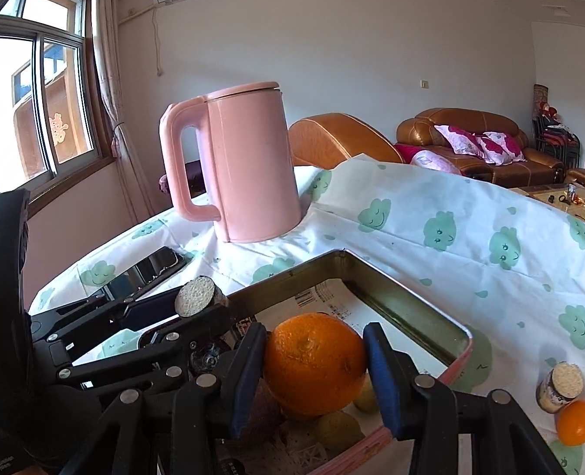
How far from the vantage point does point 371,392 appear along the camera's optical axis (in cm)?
13.7

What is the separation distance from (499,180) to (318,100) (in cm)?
173.5

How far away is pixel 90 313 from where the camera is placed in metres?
0.128

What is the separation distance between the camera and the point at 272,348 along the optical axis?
4.01 inches

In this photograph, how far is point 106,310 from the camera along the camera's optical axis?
0.135 metres

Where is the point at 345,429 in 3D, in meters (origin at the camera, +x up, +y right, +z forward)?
(-0.109, 0.029, 0.122)

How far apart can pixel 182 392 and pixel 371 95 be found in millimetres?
2705

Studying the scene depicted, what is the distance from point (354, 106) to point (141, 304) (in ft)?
8.380

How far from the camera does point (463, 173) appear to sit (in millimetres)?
1636

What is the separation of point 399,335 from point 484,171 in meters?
2.199

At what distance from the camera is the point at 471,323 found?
18.7cm

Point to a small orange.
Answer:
(578, 422)

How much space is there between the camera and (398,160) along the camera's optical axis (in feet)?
3.633

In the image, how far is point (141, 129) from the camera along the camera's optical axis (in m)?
1.927

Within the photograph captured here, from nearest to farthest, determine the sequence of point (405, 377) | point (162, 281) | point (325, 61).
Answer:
point (405, 377) < point (162, 281) < point (325, 61)

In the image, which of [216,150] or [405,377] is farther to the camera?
[216,150]

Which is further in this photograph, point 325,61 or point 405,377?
point 325,61

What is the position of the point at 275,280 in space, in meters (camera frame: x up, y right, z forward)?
(-0.036, -0.014, 0.222)

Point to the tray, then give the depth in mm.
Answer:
[414,309], 181 mm
